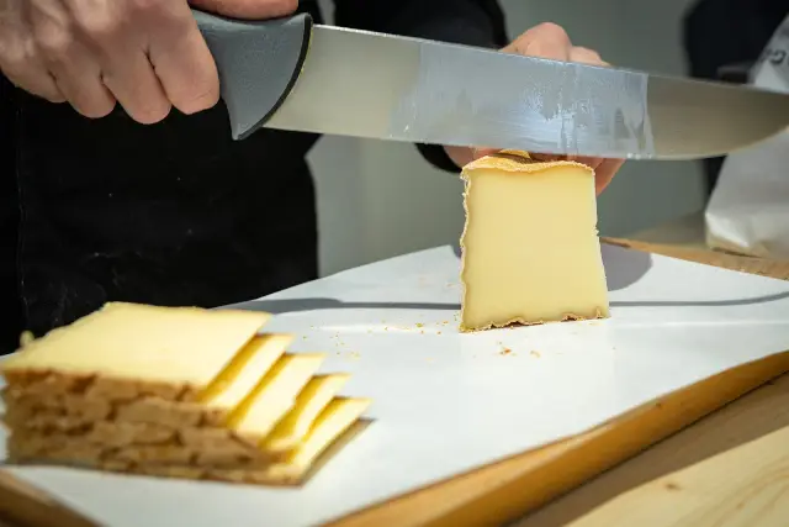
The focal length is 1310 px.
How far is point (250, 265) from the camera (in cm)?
82.1
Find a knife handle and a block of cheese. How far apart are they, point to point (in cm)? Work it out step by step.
Knife handle: pixel (255, 64), depth ≈ 62.9 cm
Block of cheese: pixel (530, 243), depth ≈ 68.0 cm
Offset in the image plane ≈ 16.1 cm
Depth offset = 68.0 - 62.9 = 5.1 cm
Total distance = √(offset in the image plane² + depth offset²) = √(16.1² + 5.1²) = 16.9 cm
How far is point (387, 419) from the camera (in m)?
0.562
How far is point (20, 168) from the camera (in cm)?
72.3
